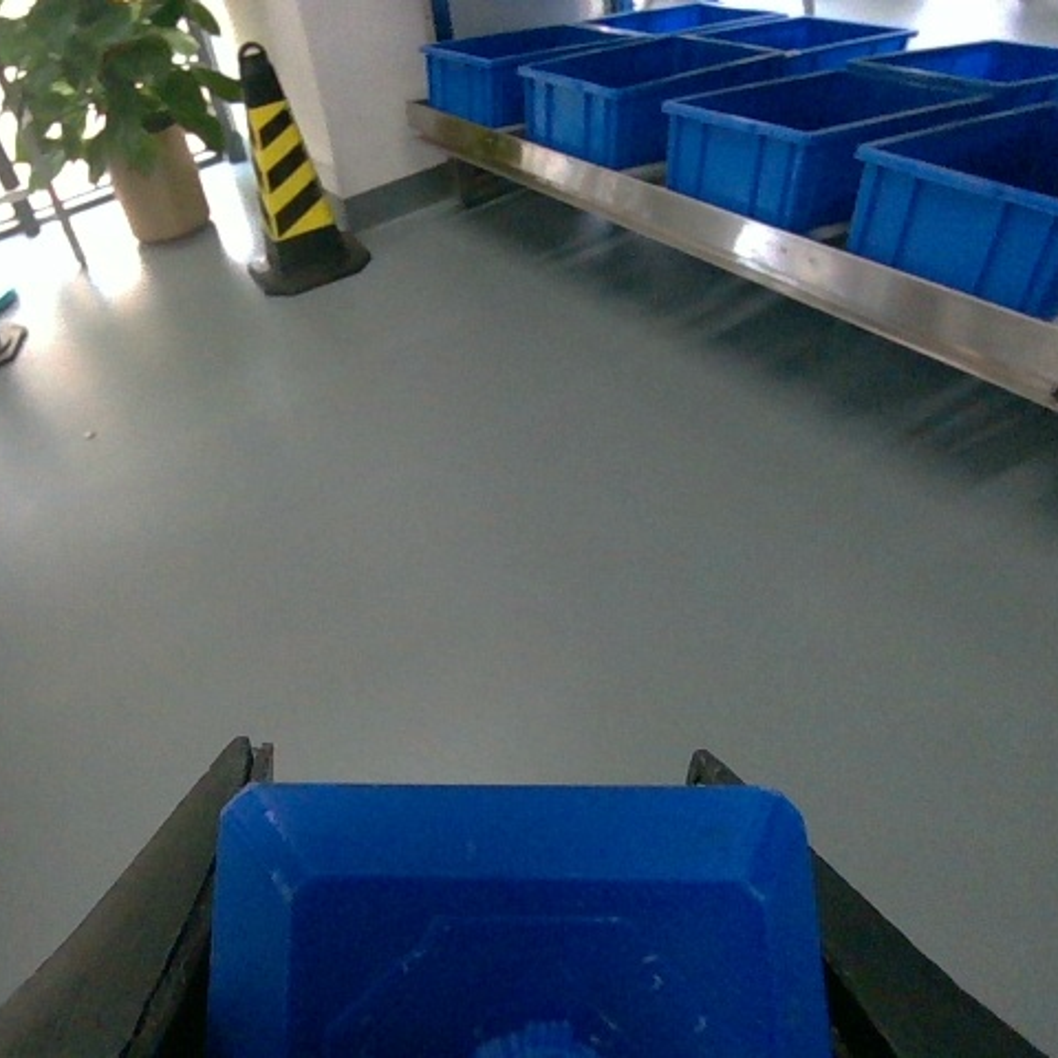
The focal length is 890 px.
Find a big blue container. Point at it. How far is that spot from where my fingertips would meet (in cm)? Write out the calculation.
Where the fingertips would meet: pixel (485, 750), depth ≈ 10.0 cm
Big blue container: pixel (596, 100), depth ≈ 187.1 cm
Forward = object depth - fingertip depth = 187.1 - 10.0 = 177.1 cm
Right of the fingertips ≈ 39.0 cm
Down from the fingertips ≈ -97.9 cm
Straight-line distance = √(forward² + right² + down²) = √(177.1² + 39.0² + (-97.9)²) = 206.1 cm
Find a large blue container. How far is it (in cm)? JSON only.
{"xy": [395, 920], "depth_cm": 6.2}
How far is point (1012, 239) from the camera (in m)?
1.214
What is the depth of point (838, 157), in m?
1.490
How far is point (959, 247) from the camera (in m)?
1.288
